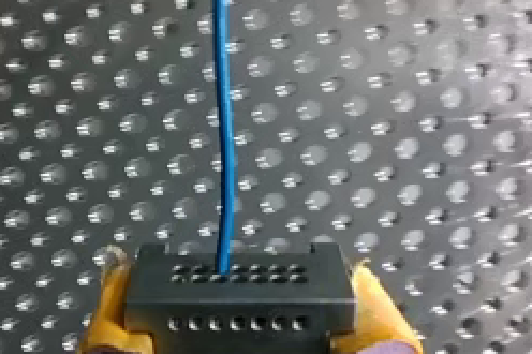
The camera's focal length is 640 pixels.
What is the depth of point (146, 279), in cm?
12.2
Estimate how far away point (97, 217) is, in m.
0.300
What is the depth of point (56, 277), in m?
0.304
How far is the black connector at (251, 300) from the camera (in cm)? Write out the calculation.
True size ≈ 4.1 cm
Edges: (125, 300), (352, 300)
Apparent size = 352 - 125 = 227 px
Depth = focal length × true size / apparent size = 640 × 4.1 / 227 = 11.6 cm
